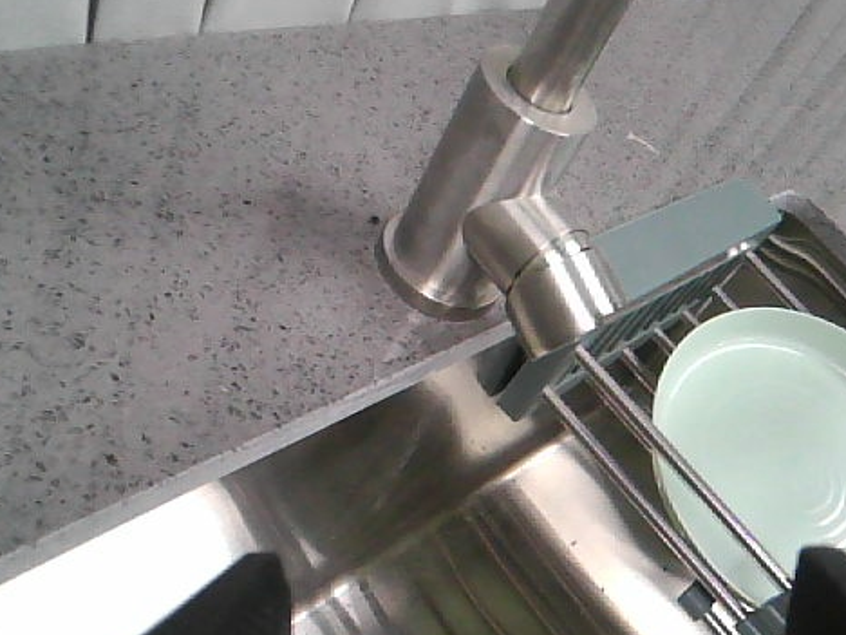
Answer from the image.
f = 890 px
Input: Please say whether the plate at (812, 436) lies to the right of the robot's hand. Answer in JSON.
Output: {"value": true}
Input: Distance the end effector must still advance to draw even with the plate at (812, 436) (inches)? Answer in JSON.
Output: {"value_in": 13.6}
